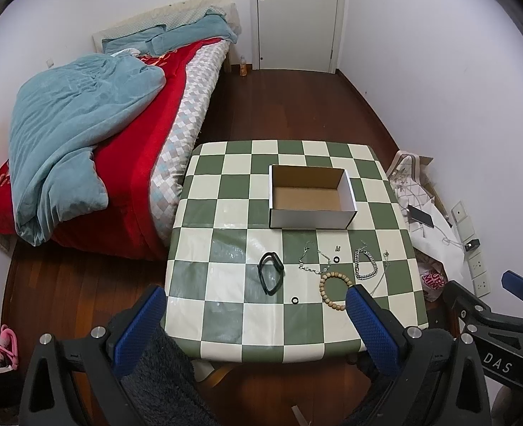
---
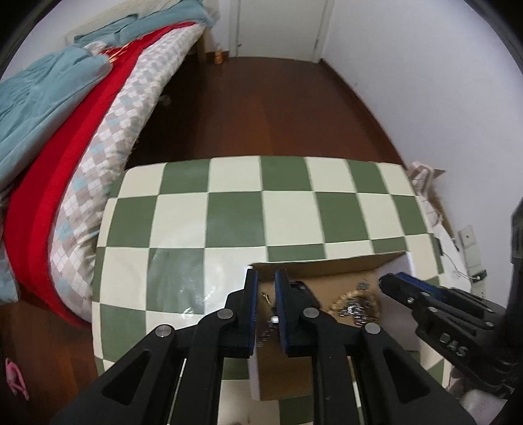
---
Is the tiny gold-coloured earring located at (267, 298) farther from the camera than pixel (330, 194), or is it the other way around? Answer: pixel (330, 194)
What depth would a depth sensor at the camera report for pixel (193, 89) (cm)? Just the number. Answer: 114.9
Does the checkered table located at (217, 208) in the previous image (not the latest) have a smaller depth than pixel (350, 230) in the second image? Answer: no
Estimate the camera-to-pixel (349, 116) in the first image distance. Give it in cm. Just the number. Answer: 153.8
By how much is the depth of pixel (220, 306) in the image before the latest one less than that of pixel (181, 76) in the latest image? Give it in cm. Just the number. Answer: 87.6
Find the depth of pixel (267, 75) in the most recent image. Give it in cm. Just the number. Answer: 132.2
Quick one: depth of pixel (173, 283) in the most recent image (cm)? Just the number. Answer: 21.3
